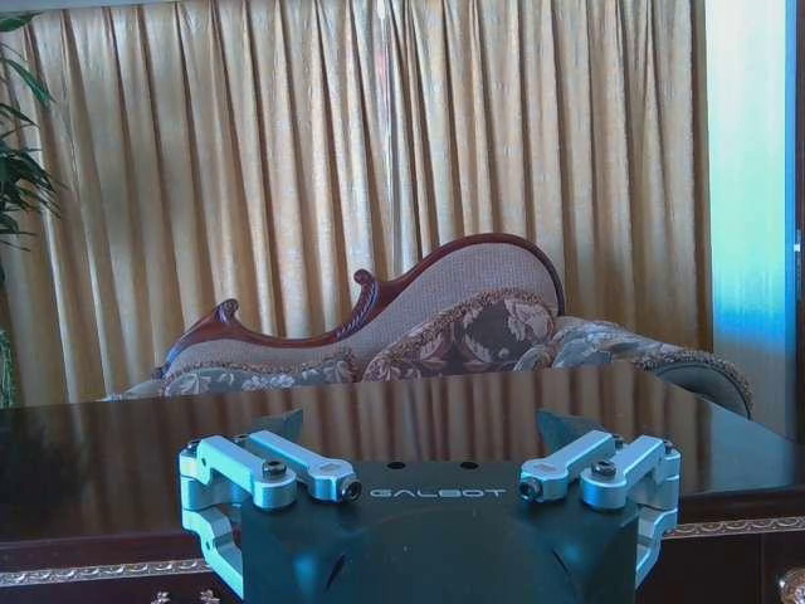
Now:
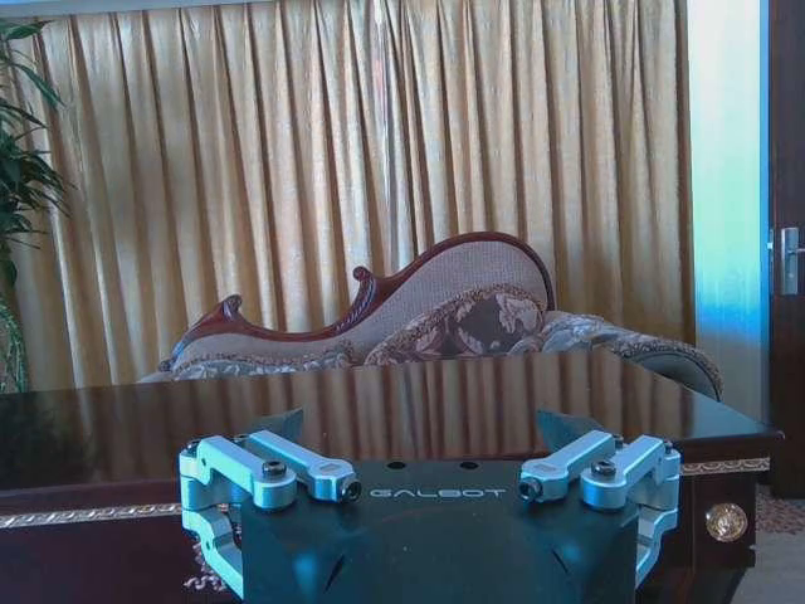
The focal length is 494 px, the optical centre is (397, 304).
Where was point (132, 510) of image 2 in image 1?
[72, 574]
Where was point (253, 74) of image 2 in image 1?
[251, 70]
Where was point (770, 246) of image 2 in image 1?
[797, 248]
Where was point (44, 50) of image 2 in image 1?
[36, 46]
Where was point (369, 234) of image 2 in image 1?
[371, 236]
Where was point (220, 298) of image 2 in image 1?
[217, 302]
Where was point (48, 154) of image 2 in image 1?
[38, 152]
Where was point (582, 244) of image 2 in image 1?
[593, 246]
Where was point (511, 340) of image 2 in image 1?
[520, 348]
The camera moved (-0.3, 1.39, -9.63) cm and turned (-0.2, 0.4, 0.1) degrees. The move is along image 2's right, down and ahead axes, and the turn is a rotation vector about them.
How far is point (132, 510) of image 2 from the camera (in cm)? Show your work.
Same point in image 1: (72, 574)
Lens distortion: small
With the camera's turn undone = (72, 574) rotated by (0.2, -0.4, -0.1) degrees = (68, 574)
Parallax in x = 68 - 132 = -64 px
Pixels from centre = 68 - 397 = -329 px
Depth = (focal length · move right - pixels from centre · move ahead) / parallax = (494 · (-0.3) - (-329) · (-9.63)) / (-64) = (-148.2 - 3168.27) / (-64) = -3316.47 / (-64) = 51.8 cm
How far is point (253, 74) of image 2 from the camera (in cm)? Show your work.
Same point in image 1: (251, 70)
Lens distortion: small
With the camera's turn undone = (251, 70) rotated by (0.2, -0.4, -0.1) degrees = (247, 68)
Parallax in x = 247 - 253 = -6 px, too small to triangulate
Depth by eye ≈ 253.2 cm
